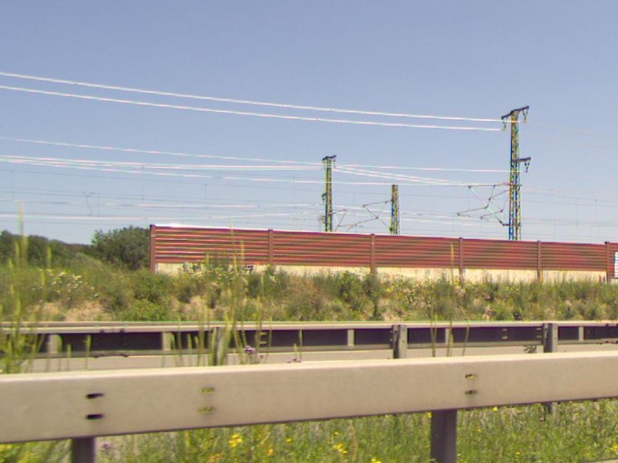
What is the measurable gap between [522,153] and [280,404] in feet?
174

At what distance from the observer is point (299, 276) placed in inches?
1426

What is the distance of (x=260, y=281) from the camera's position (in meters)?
35.0

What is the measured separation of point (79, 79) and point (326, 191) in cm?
3382

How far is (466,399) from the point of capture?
3.12m

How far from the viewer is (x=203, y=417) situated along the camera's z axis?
9.03ft

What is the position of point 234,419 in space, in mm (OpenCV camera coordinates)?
(-236, 590, 2801)

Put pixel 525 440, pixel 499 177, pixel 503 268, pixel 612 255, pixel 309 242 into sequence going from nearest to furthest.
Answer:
pixel 525 440, pixel 309 242, pixel 503 268, pixel 612 255, pixel 499 177

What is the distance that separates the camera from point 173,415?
2714 millimetres

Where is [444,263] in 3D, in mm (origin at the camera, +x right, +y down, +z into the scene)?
(6743, 1518, 41373)

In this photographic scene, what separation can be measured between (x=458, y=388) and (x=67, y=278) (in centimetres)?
3145

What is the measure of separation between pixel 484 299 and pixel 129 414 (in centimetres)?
3692

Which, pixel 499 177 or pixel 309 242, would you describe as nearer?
pixel 309 242

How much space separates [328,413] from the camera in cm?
292

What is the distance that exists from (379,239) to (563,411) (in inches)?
1401

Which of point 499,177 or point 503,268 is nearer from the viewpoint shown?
point 503,268

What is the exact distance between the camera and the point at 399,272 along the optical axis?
37.8m

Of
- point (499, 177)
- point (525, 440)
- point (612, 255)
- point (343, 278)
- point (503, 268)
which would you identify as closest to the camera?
point (525, 440)

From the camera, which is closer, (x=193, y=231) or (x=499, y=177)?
(x=193, y=231)

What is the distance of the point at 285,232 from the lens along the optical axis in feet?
125

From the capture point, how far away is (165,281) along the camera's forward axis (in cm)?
3341

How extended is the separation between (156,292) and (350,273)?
9391mm

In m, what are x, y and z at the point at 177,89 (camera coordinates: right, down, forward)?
(-6.66, -7.12, 46.52)
